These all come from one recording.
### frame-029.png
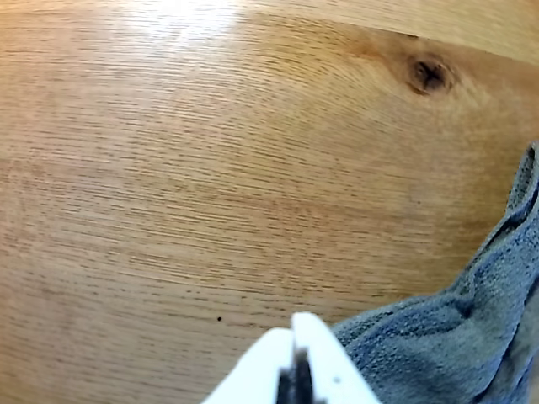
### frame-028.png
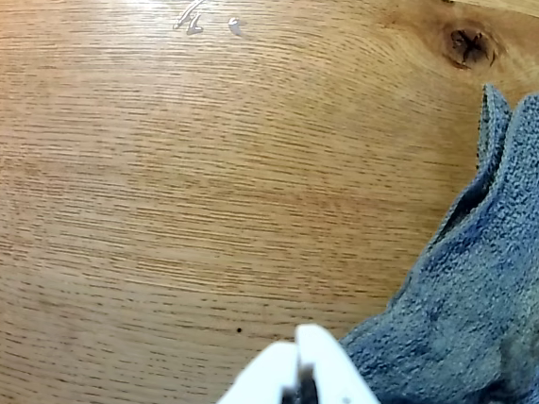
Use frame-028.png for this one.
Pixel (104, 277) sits 12.5 cm from the camera.
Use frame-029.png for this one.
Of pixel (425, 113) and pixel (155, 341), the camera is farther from pixel (425, 113).
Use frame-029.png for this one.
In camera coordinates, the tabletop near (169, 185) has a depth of 14.4 cm.
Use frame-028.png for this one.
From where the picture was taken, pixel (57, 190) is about 12.9 cm away.
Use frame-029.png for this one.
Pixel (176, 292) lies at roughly 13.7 cm from the camera.
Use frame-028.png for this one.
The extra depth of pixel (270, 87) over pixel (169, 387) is 2.0 cm.
